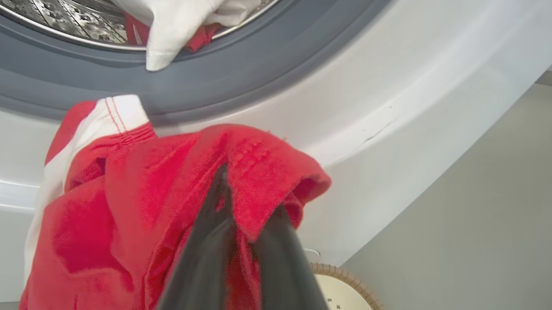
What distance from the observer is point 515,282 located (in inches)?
25.10

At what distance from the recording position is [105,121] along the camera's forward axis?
0.507ft

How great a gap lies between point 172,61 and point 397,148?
0.631ft

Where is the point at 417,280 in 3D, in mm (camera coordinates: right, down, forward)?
(242, 216, 574)

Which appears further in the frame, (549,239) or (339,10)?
(549,239)

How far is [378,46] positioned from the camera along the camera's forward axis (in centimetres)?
19.5

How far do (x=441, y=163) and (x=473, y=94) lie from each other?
0.088 metres

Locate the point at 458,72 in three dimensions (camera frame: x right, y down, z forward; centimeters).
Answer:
(12.1, -5.5, 20.9)

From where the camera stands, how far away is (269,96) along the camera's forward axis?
206 millimetres

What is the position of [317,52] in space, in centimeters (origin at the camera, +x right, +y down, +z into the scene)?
(2.5, -6.1, 18.2)

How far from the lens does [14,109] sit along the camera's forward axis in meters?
0.166

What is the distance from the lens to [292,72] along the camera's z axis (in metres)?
0.190

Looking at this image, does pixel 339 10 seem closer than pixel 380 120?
Yes

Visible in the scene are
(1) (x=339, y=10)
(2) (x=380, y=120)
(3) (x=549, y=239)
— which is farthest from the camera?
(3) (x=549, y=239)

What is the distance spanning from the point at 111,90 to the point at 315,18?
0.146m

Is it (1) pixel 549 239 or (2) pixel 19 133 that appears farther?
(1) pixel 549 239

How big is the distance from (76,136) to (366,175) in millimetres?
228

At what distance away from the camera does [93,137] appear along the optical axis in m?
0.156

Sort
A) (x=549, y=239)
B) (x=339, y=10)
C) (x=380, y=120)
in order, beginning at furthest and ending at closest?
(x=549, y=239) > (x=380, y=120) > (x=339, y=10)

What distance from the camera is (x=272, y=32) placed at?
211mm

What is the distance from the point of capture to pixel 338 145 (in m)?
0.249

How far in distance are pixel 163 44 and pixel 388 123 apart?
17.7cm

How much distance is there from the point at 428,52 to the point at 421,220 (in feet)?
1.771
